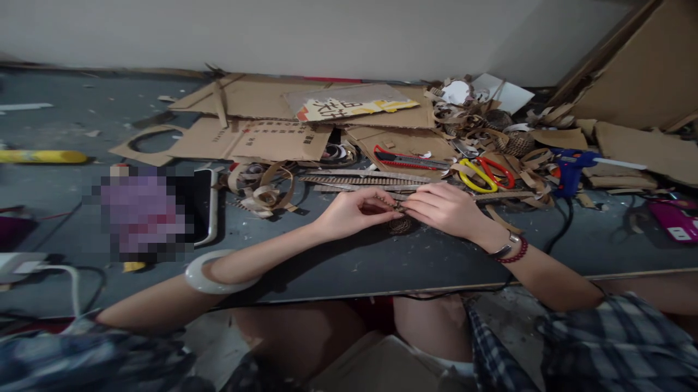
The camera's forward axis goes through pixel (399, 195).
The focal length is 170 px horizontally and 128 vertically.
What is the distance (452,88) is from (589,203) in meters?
0.432

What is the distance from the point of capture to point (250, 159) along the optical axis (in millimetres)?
278

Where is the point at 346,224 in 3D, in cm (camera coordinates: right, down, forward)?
(-6.5, 4.7, 21.2)

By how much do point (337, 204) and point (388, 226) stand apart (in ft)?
0.276

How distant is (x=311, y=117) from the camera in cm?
31.6

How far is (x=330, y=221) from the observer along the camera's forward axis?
208 millimetres

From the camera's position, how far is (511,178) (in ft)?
1.087

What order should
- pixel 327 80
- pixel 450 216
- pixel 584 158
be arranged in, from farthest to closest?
pixel 327 80, pixel 584 158, pixel 450 216

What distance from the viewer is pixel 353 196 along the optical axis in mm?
215

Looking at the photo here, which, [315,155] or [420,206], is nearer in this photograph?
[420,206]

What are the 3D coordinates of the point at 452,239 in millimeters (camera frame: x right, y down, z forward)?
(82, 91, 272)

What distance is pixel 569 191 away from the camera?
0.316 meters

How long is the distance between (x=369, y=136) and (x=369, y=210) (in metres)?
0.203

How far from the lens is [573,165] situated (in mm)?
299

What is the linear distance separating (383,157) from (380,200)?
11.3 centimetres

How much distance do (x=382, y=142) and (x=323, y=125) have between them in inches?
4.97

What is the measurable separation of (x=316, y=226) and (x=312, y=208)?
85 mm

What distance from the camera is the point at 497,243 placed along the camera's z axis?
224 millimetres

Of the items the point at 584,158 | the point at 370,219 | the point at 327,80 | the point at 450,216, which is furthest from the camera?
the point at 327,80

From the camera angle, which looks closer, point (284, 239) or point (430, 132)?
point (284, 239)

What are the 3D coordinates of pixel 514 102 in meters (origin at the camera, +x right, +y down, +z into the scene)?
(0.283, -0.308, 0.430)

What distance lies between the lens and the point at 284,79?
43.1cm

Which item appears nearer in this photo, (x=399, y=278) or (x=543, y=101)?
(x=399, y=278)
